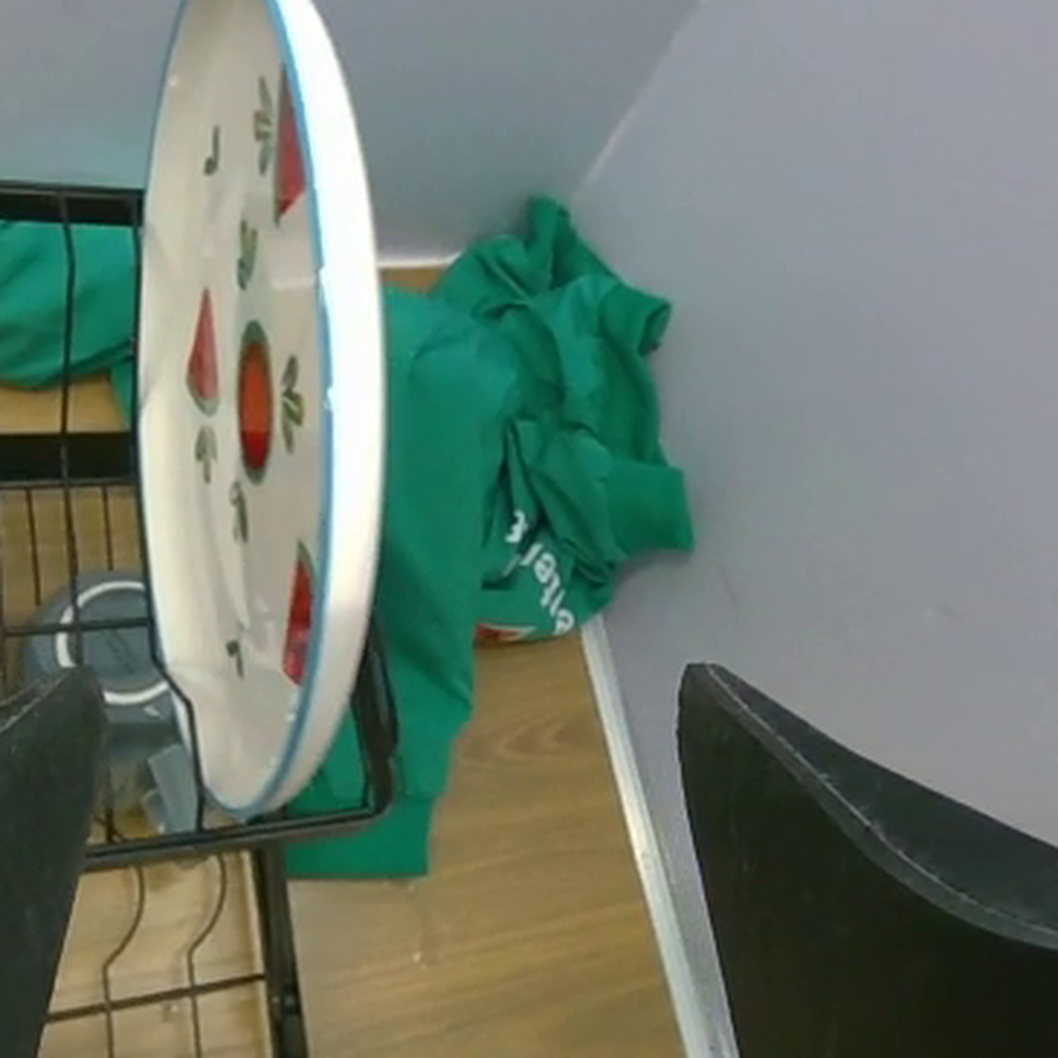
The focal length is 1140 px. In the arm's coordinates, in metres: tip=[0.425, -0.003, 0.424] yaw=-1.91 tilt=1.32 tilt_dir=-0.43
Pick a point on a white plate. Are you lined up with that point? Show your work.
White plate: pixel (262, 363)
Spot straight below the gripper: (138, 961)
Error right in the picture ~ -0.005 m (measured parallel to the ground, though from here the point appears right of the landing spot)
Error up in the picture ~ 0.112 m
Picture right, in the arm's axes = (cos(yaw), sin(yaw)) = (cos(-1.91), sin(-1.91)) = (-0.333, -0.943)
Picture up, in the arm's axes = (-sin(yaw), cos(yaw)) = (0.943, -0.333)
Move = error right * picture right + error up * picture up = -0.005 * (-0.333, -0.943) + 0.112 * (0.943, -0.333) = (0.107, -0.033) m
Target = tip + move = (0.425, -0.003) + (0.107, -0.033) = (0.532, -0.036) m
Length of the move = sqrt(0.107**2 + (-0.033)**2) = 0.112 m
Lined up (within 0.02 m)? 0.112 >= 0.02, so no
